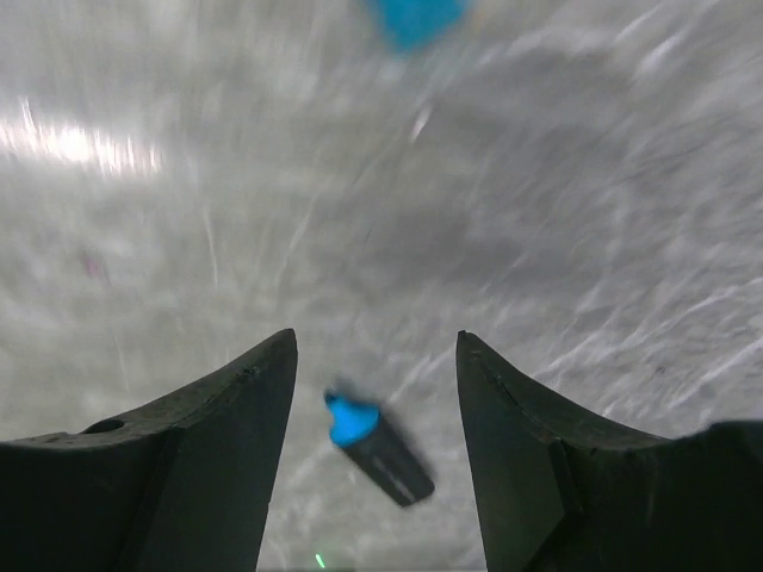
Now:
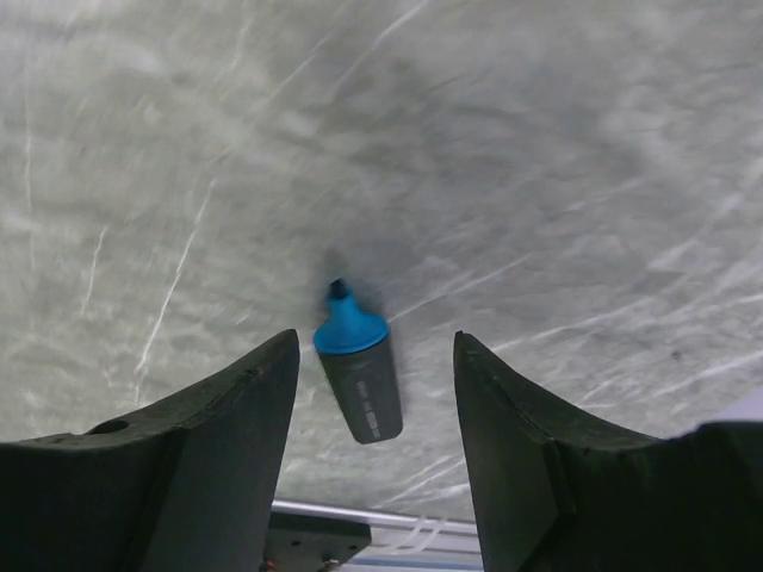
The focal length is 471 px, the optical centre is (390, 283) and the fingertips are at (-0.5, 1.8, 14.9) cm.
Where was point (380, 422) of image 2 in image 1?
[409, 486]
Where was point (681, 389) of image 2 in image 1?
[691, 397]
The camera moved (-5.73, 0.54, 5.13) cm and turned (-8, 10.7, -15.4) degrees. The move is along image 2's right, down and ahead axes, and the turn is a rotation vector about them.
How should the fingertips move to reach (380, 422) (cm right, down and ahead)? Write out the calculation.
Same point in image 1: (409, 486)
Lens distortion: small
Without the rotation = (409, 486) rotated by (8, -10.7, 15.4) degrees = (278, 402)
Parallax in x = 278 − 380 = -102 px
Pixels from centre = 278 − 390 = -112 px
Depth = (focal length × move right − pixels from centre × move ahead) / parallax = (471 × (-5.73) − (-112) × 5.13) / (-102) = (-2698.83 − (-574.56)) / (-102) = -2124.27 / (-102) = 20.8 cm
Right of the camera = (x − centre x) × depth / focal length = (380 − 390) × 20.8 / 471 = -0.4 cm
Down from the camera = (y − centre y) × depth / focal length = (422 − 283) × 20.8 / 471 = 6.1 cm
From the fingertips = (right, down, depth) − fingertips = (-0.4, 6.1, 20.8) − (-0.5, 1.8, 14.9) = (0.1, 4.3, 5.9) cm
Would the fingertips close on that exact spot? no
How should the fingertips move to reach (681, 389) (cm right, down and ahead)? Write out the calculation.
Same point in image 1: (691, 397)
Lens distortion: small
Without the rotation = (691, 397) rotated by (8, -10.7, 15.4) degrees = (546, 379)
Parallax in x = 546 − 681 = -135 px
Pixels from centre = 546 − 390 = 156 px
Depth = (focal length × move right − pixels from centre × move ahead) / parallax = (471 × (-5.73) − 156 × 5.13) / (-135) = (-2698.83 − 800.28) / (-135) = -3499.11 / (-135) = 25.9 cm
Right of the camera ≈ 16.2 cm
Down from the camera ≈ 5.9 cm
From the fingertips = (right, down, depth) − fingertips = (16.2, 5.9, 25.9) − (-0.5, 1.8, 14.9) = (16.7, 4.1, 11.0) cm
Would the fingertips close on that exact spot? no
